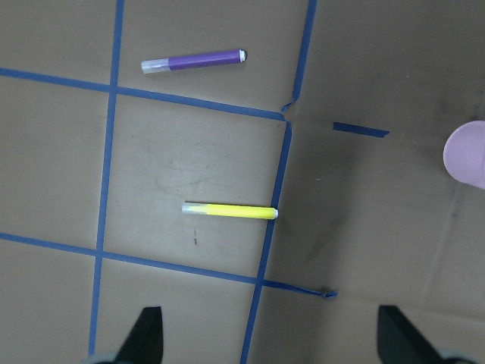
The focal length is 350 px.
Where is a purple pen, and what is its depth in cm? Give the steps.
Location: (236, 56)
Edges: (141, 67), (245, 55)
Size in the image = sqrt((245 - 141)**2 + (67 - 55)**2) = 105 px
Actual size ~ 13.6 cm
Depth = focal length * actual size / size in the image = 350 * 13.6 / 105 = 45.3 cm
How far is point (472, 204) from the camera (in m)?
0.476
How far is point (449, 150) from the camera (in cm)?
44.8
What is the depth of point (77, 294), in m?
0.534
